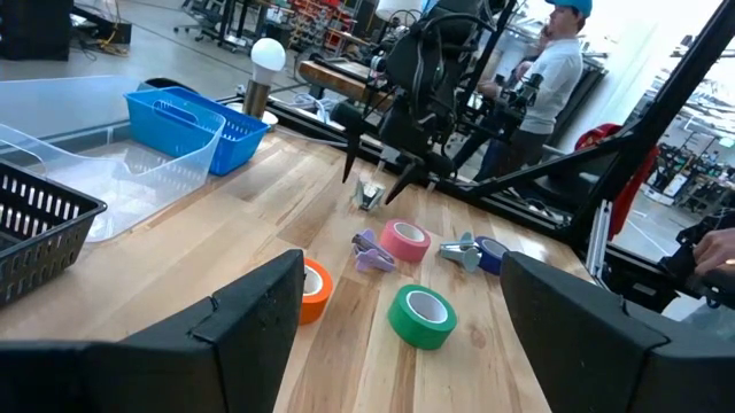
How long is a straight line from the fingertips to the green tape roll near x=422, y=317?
roughly 25 cm

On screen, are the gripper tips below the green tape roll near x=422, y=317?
Nope.

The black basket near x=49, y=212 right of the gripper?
Nope.

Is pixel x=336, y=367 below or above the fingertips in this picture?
Below.

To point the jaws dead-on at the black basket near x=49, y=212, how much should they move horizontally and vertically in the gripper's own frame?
24 cm left and 4 cm down.

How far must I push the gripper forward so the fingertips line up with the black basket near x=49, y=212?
15 cm forward.

